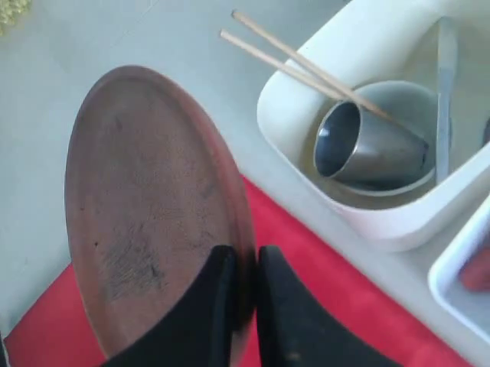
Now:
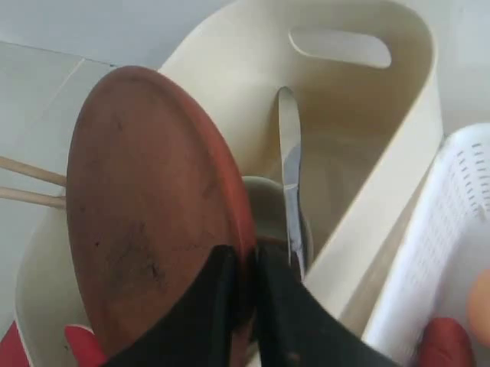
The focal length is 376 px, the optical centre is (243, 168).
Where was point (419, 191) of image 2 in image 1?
out of view
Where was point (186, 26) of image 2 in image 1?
out of view
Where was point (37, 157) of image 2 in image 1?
[164, 36]
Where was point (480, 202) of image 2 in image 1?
out of view
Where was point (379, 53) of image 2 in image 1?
out of view
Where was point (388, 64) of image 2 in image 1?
out of view
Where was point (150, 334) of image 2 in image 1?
on the gripper
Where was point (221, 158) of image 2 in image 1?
moved
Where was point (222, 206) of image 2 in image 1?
moved
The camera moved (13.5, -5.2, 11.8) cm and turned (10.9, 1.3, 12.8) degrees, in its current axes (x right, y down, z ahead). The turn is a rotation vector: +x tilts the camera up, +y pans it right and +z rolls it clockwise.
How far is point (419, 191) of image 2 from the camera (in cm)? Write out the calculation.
Same point in image 1: out of view, so can't triangulate
Depth ≈ 18.3 cm
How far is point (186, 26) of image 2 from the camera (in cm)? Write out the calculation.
Same point in image 1: out of view, so can't triangulate
Depth ≈ 48.1 cm
